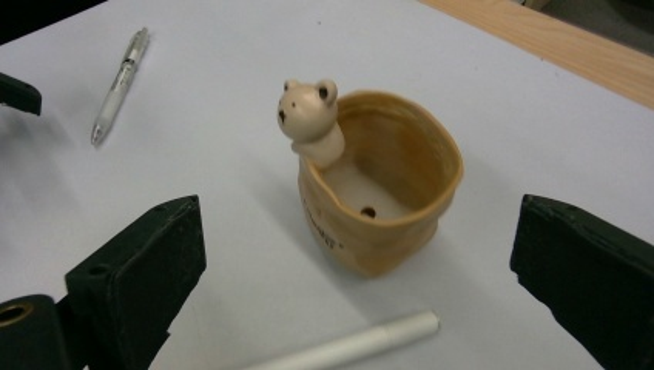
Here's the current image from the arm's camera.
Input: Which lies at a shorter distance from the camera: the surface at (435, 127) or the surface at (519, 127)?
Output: surface at (435, 127)
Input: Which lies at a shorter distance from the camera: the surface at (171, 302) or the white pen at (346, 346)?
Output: surface at (171, 302)
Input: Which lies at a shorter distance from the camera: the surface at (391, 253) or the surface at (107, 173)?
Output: surface at (391, 253)
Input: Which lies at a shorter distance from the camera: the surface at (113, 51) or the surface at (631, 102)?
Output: surface at (631, 102)
